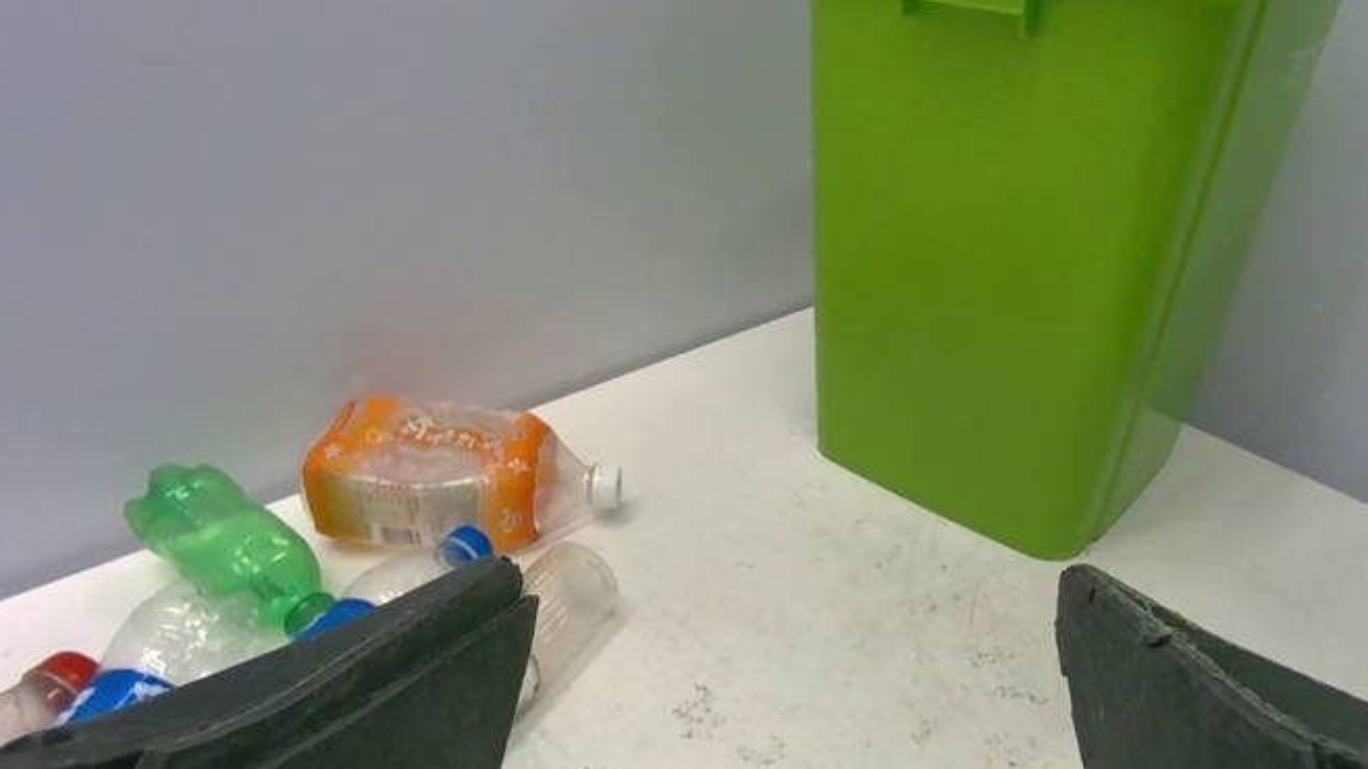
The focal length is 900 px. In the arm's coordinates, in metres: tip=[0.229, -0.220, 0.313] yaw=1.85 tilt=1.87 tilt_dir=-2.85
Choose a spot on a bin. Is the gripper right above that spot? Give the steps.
Bin: at (1053, 107)
Spot straight below the gripper: below the picture
Offset right in the picture ≈ 0.122 m
Offset up in the picture ≈ 0.378 m
Picture right, in the arm's axes = (cos(yaw), sin(yaw)) = (cos(1.85), sin(1.85)) = (-0.276, 0.961)
Picture up, in the arm's axes = (-sin(yaw), cos(yaw)) = (-0.961, -0.276)
Move = offset right × picture right + offset up × picture up = 0.122 × (-0.276, 0.961) + 0.378 × (-0.961, -0.276) = (-0.397, 0.013) m
Goal = tip + move = (0.229, -0.220) + (-0.397, 0.013) = (-0.168, -0.207) m
Distance to move = √((-0.397)² + 0.013²) = 0.397 m
Lined up (within 0.02 m)? 0.397 ≥ 0.02, so no
